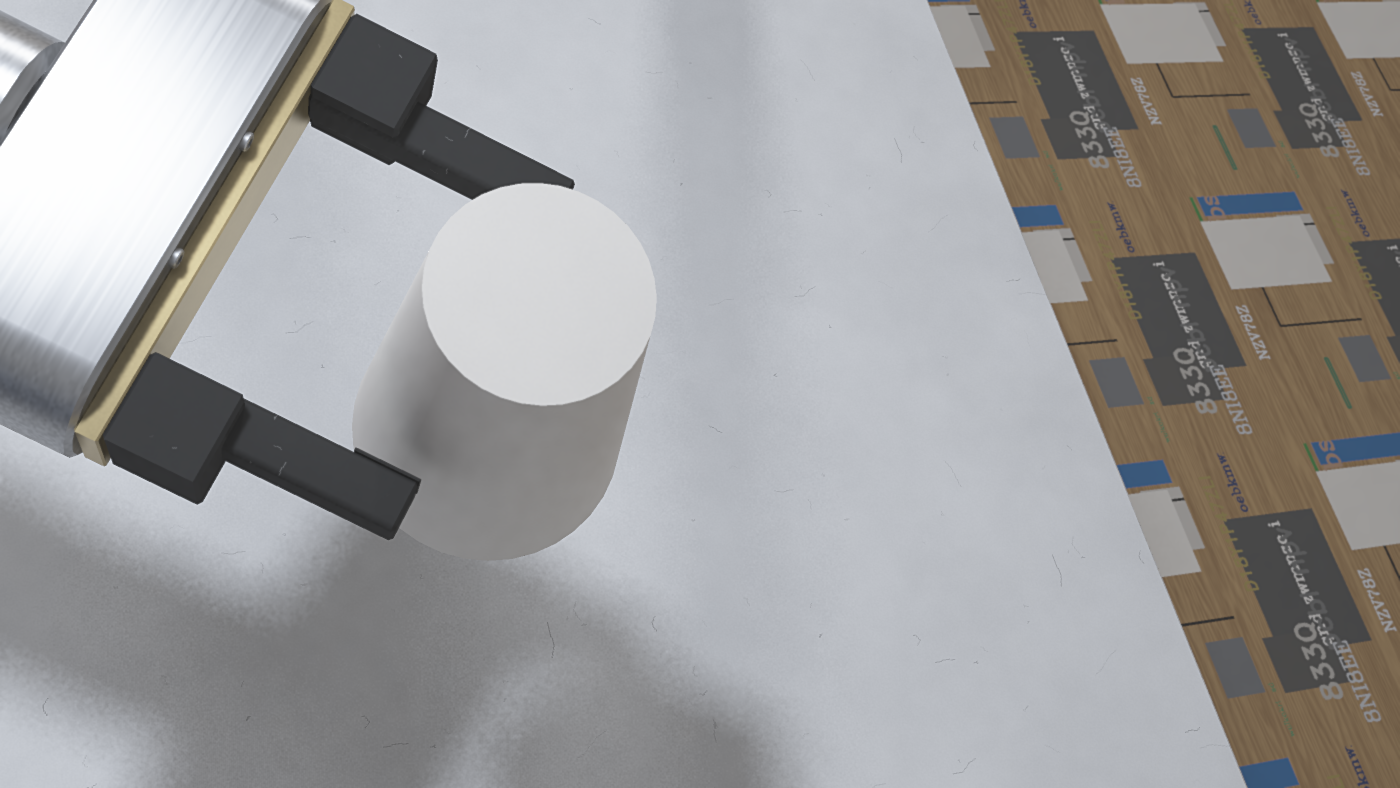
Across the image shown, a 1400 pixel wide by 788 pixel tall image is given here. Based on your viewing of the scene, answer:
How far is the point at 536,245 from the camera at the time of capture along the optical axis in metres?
0.407

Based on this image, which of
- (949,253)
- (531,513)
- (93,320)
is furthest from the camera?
(949,253)

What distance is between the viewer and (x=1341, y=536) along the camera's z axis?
1654 millimetres

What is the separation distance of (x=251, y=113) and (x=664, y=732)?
308 millimetres

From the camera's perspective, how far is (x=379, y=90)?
0.458 meters

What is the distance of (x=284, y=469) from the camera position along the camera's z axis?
0.431 metres

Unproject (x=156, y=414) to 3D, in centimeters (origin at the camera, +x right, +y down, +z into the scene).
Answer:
(-12.5, 0.5, 42.3)

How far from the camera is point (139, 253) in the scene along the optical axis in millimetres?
425

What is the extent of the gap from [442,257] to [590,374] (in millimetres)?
41

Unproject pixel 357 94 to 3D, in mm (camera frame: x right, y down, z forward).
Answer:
(-85, -74, 456)

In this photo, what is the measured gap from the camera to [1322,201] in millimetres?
1876

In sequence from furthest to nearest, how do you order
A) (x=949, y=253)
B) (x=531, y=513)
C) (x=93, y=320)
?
(x=949, y=253), (x=531, y=513), (x=93, y=320)

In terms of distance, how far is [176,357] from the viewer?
0.691 m

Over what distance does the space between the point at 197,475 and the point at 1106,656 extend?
16.76 inches

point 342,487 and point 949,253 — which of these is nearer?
point 342,487

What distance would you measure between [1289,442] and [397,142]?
4.541 feet

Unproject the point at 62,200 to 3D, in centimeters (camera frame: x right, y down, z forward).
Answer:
(-14.7, -4.5, 42.5)

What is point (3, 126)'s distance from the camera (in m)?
0.427

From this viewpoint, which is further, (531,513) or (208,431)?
(531,513)

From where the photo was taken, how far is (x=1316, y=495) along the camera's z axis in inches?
65.79

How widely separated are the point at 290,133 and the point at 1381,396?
150.0 centimetres

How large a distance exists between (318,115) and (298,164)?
29.6 centimetres

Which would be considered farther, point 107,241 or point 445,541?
point 445,541
